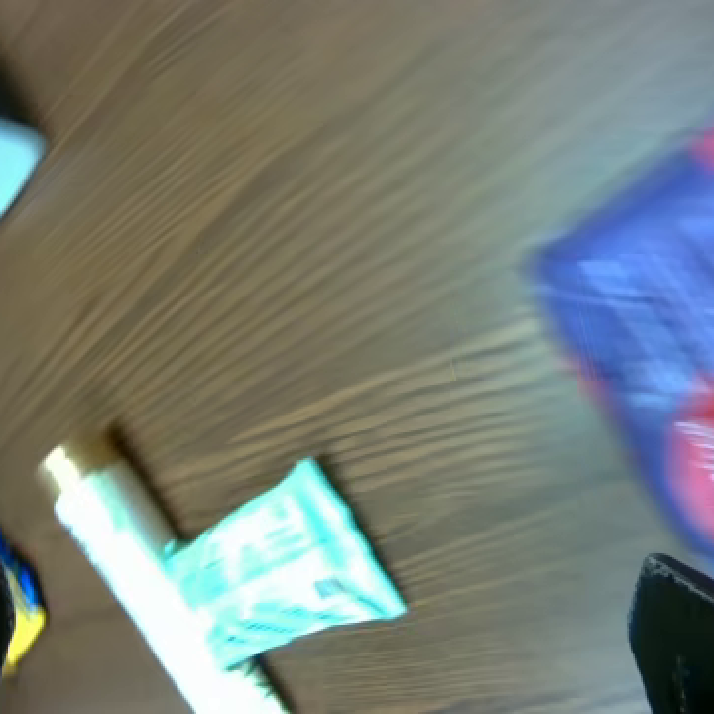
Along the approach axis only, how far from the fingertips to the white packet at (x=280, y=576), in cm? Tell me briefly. 18.7 centimetres in the pointing direction.
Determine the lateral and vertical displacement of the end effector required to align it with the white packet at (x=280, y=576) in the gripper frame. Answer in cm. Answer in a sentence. It's 2.1 centimetres left and 17.5 centimetres down.
